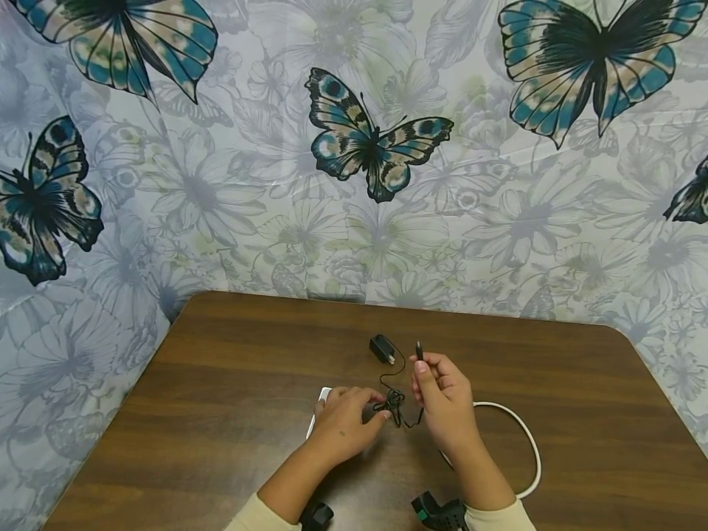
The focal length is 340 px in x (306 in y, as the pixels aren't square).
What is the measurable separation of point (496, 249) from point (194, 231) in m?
0.584

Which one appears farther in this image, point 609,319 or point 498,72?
point 609,319

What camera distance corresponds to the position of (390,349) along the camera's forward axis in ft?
2.211

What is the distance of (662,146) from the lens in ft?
1.598

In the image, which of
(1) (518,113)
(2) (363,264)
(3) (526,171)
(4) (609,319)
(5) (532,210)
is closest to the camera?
(1) (518,113)

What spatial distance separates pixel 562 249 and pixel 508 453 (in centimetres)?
41.8

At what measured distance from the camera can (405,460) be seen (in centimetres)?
53.2

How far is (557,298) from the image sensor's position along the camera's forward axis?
738 millimetres

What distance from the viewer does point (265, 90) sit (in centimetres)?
47.6

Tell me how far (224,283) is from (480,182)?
23.26 inches

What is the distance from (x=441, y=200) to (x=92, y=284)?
551mm

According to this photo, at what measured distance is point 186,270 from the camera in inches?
30.08

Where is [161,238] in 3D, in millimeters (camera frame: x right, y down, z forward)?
(-384, -59, 691)

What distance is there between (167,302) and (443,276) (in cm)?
60.7

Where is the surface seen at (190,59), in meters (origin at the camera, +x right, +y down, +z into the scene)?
(-0.212, -0.295, 0.447)

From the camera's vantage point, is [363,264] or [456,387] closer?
[456,387]

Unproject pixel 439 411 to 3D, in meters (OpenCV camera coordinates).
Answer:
(0.101, 0.191, 0.402)

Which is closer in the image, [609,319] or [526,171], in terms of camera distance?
[526,171]

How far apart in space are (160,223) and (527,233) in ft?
2.285

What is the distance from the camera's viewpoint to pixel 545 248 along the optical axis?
2.147 ft

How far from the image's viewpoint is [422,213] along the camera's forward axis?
61.9 cm

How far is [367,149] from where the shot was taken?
55.2 cm

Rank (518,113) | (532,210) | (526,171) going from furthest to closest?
(532,210) > (526,171) > (518,113)
